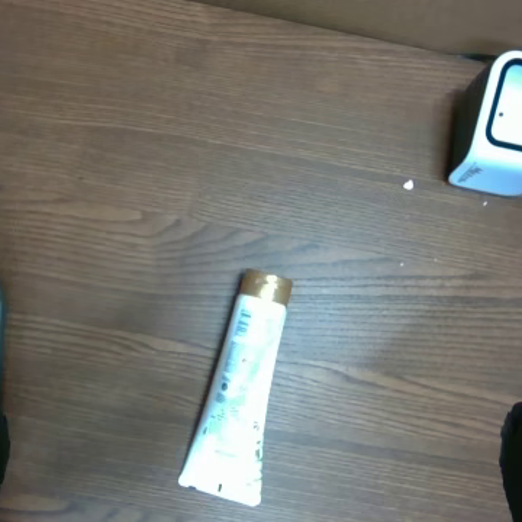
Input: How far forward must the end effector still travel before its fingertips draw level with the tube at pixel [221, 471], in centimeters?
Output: 23.3 centimeters.
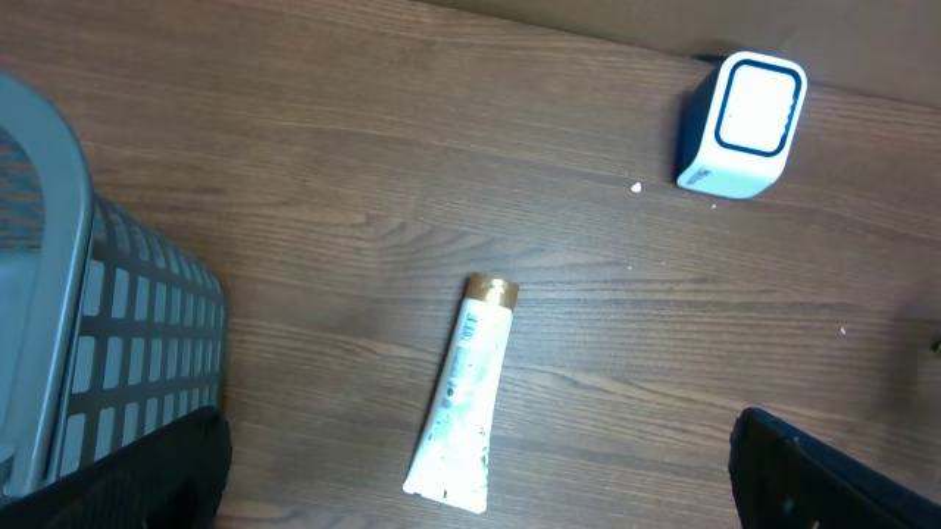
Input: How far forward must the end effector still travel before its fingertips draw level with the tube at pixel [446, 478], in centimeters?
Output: 23.3 centimeters.
